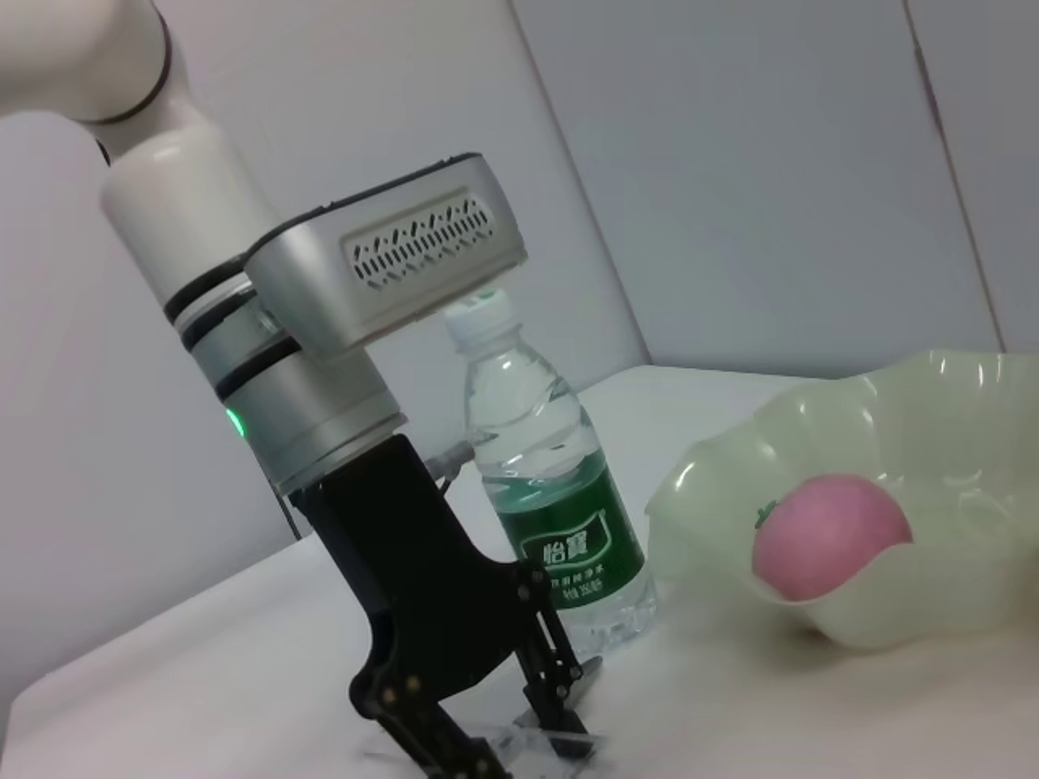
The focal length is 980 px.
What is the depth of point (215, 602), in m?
0.772
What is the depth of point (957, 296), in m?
0.600
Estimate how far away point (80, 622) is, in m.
0.791
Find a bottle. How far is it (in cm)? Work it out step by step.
Position in the image: (549, 487)
Edge pixels: (488, 496), (600, 446)
Apparent size = √((600 - 488)² + (496 - 446)²) = 123 px
Actual size ≈ 5.8 cm
Depth = focal length · actual size / apparent size = 980 · 5.8 / 123 = 46.2 cm
